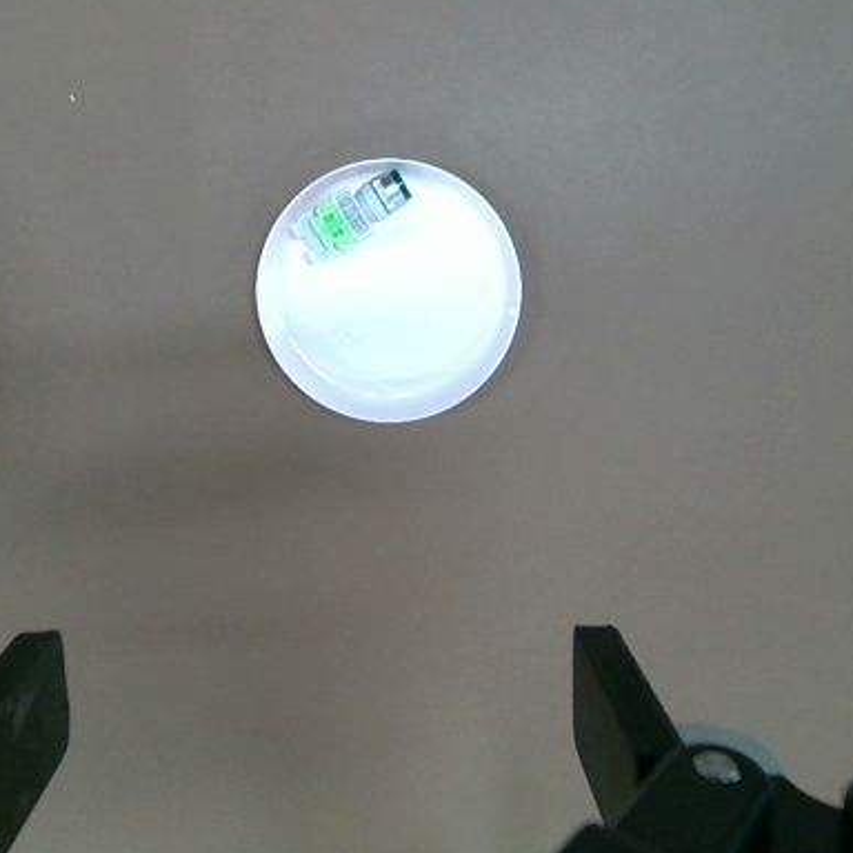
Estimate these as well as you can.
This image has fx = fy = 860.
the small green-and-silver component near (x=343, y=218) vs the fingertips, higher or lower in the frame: higher
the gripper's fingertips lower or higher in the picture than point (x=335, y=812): higher
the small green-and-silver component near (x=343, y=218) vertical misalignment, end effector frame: 87 millimetres up
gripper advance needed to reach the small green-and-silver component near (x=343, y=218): 431 millimetres
